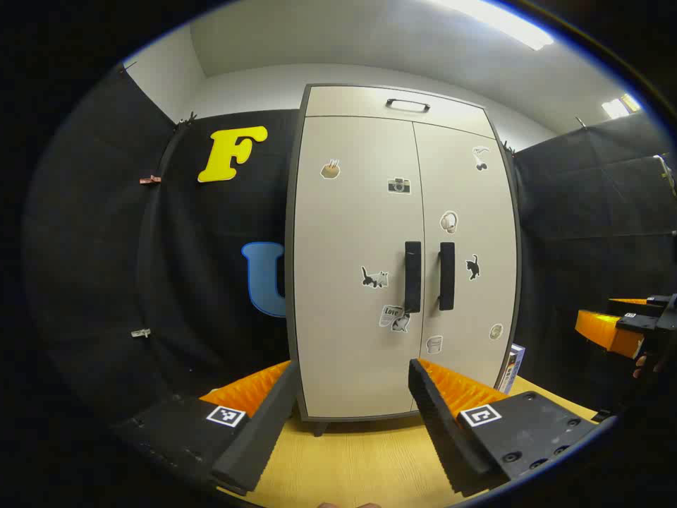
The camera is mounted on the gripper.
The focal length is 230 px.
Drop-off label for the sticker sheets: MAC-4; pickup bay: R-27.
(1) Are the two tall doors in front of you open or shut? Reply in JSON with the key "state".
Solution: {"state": "shut"}
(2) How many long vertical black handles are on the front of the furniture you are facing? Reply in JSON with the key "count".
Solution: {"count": 2}
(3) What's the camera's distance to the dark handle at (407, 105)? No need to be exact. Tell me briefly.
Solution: About 44cm.
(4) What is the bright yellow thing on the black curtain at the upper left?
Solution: It is a yellow letter F.
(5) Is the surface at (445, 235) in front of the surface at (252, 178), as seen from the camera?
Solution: Yes
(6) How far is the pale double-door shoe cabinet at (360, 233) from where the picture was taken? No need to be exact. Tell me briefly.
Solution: 42cm.
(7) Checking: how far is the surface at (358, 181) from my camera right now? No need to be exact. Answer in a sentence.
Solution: The surface at (358, 181) sits about 43cm away.
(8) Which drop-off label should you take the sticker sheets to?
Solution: You should take the sticker sheets to MAC-4.
